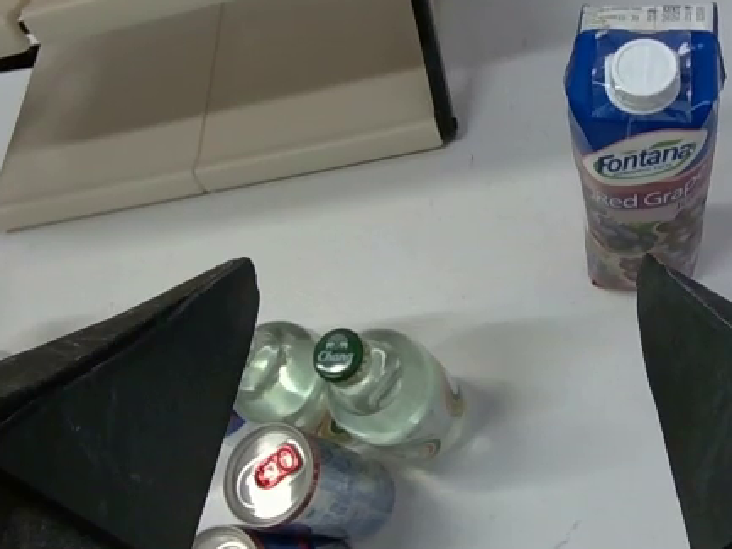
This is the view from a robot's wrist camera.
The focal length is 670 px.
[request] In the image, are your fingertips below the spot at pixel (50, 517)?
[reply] No
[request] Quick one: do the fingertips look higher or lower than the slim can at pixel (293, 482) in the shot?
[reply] Higher
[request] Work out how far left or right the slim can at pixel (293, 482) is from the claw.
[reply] Left: 0.085 metres
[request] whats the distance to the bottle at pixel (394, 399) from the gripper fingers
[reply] 0.229 metres
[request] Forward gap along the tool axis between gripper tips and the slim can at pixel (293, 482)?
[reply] 0.022 metres
